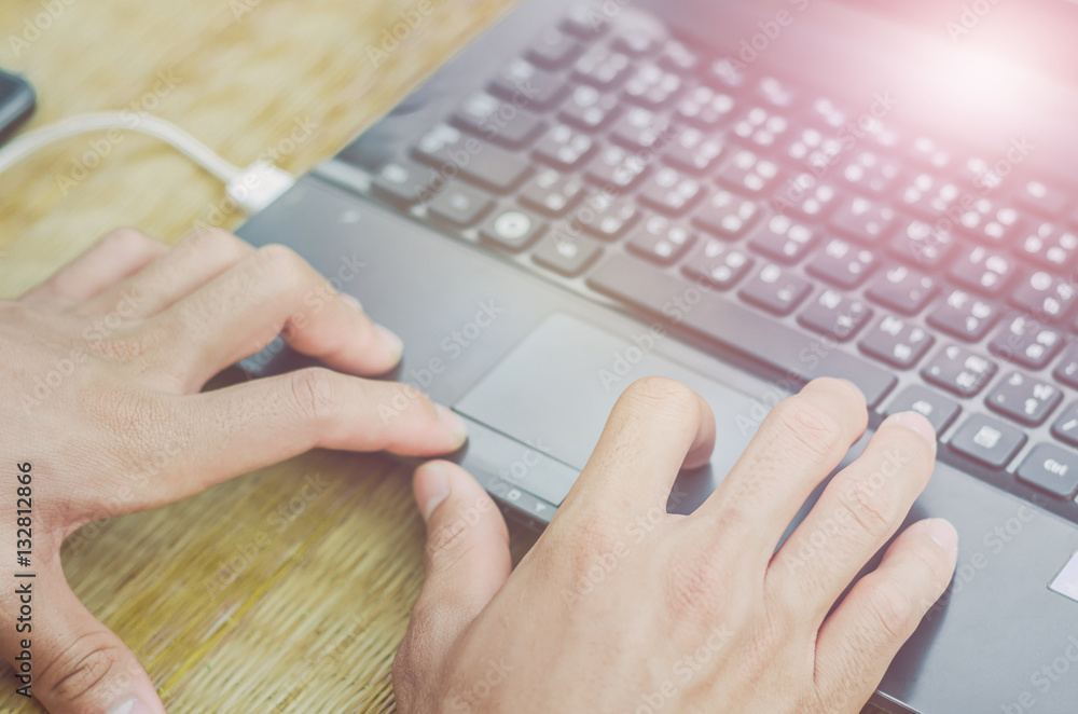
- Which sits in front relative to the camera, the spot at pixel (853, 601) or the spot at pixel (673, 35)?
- The spot at pixel (853, 601) is the nearer one.
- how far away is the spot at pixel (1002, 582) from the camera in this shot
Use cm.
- 36.6 centimetres from the camera.
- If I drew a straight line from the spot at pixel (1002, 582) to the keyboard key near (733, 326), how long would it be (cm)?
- approx 10.1 centimetres
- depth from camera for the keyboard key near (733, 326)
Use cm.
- Roughly 41.3 centimetres.
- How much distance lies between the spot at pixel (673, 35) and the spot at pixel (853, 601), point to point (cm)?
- 19.9 centimetres or so.
